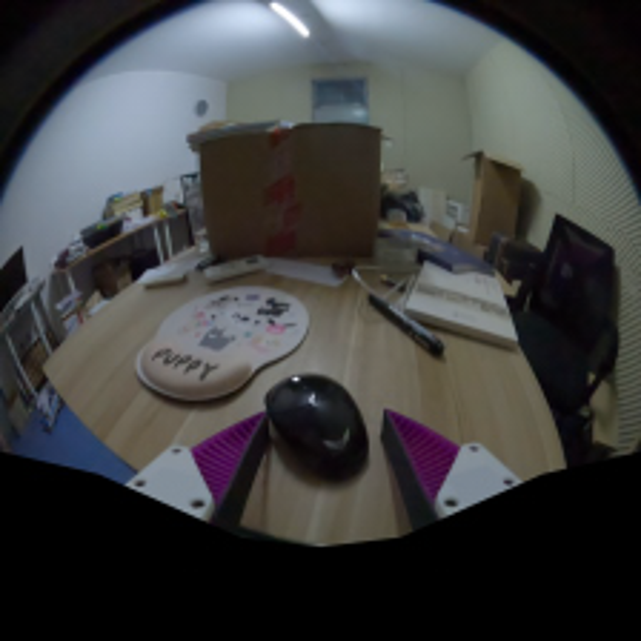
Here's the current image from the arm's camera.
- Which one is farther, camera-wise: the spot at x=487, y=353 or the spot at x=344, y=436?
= spot at x=487, y=353
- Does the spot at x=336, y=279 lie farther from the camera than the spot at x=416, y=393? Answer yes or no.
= yes
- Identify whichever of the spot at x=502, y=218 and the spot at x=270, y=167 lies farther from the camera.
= spot at x=502, y=218
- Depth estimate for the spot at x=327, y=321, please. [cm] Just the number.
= 33.9
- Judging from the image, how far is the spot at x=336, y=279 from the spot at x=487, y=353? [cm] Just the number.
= 29.1
